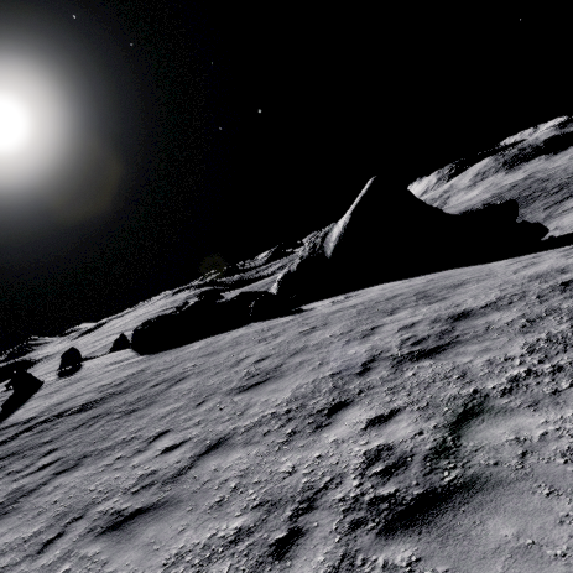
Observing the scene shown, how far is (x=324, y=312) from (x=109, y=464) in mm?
9092

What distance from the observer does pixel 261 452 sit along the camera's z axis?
19.5 ft

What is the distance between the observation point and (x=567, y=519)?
3.12m

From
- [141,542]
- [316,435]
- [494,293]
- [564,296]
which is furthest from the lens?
[494,293]

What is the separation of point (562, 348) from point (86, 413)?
12.9 metres

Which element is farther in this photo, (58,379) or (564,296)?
(58,379)

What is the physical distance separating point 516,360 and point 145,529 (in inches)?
227

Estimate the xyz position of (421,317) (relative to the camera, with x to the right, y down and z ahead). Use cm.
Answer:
(326, 80, 975)

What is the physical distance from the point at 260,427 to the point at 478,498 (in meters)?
3.93

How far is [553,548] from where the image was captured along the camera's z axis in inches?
115

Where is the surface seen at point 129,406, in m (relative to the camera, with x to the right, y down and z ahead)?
(-4.71, 3.63, 11.45)

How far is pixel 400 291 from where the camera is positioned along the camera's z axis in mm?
14580

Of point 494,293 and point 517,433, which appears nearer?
point 517,433

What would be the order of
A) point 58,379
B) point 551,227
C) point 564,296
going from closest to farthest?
point 564,296 < point 58,379 < point 551,227

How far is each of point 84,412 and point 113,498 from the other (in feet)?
25.0

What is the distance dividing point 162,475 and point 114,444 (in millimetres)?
3081

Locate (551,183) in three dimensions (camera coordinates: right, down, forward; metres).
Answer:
(37.64, -14.32, 59.02)

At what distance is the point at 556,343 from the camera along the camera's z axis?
19.8 ft

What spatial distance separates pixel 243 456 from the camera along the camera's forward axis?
6030mm

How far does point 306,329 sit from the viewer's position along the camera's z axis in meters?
13.0

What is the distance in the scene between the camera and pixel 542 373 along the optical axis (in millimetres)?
5355

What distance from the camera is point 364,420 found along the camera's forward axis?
19.1 ft

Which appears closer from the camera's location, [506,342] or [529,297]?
[506,342]
